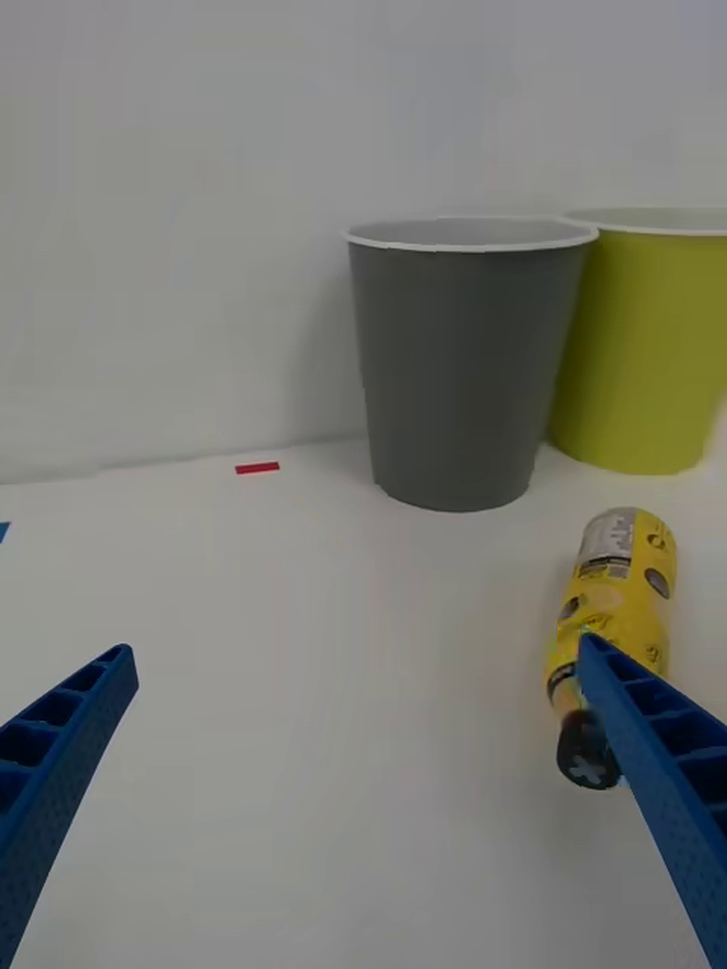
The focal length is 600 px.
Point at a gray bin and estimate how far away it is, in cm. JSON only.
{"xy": [461, 352], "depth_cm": 44.5}
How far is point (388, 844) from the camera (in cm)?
27.1
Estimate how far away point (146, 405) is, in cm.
59.2
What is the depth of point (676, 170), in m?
0.62
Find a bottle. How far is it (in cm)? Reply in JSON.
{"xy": [624, 577], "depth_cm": 35.5}
